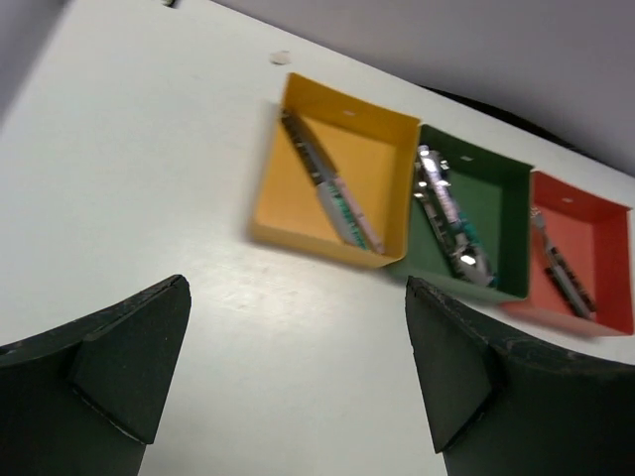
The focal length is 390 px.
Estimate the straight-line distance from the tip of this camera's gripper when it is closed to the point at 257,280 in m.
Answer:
0.32

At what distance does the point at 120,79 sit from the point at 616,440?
554 millimetres

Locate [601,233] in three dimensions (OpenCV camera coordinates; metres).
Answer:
(0.473, -0.013, 0.625)

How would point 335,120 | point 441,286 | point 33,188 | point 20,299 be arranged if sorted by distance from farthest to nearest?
point 335,120 > point 441,286 > point 33,188 > point 20,299

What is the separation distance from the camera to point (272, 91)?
0.53 meters

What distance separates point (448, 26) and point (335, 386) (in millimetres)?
493

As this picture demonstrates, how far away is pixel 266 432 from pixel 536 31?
0.60 meters

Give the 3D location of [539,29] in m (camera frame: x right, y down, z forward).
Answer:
(0.298, -0.276, 0.500)

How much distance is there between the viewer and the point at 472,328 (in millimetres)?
92

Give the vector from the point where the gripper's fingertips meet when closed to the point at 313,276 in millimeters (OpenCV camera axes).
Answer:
(9, 26, 332)

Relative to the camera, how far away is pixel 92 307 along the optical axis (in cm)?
40.3

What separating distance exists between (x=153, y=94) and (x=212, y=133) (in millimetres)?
87

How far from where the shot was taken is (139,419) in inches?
4.21

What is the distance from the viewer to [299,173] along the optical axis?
512 mm

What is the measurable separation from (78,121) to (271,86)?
0.24m

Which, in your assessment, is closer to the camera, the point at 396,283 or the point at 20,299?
the point at 20,299

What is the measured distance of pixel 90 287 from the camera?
408 mm

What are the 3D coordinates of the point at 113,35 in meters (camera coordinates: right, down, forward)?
(-0.249, -0.262, 0.488)

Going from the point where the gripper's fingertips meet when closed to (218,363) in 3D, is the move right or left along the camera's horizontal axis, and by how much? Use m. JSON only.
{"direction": "left", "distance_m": 0.094}

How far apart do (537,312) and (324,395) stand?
0.30 meters

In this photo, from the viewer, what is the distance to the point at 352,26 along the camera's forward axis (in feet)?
1.81

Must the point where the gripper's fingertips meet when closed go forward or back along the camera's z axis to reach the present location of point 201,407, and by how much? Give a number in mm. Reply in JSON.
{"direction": "forward", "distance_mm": 259}

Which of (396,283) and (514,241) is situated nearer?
(396,283)

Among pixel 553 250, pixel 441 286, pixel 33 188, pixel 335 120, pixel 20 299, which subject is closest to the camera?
pixel 20 299

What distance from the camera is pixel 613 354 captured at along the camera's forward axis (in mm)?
588

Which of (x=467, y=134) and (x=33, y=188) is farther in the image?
(x=467, y=134)

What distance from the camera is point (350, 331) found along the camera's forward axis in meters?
0.48
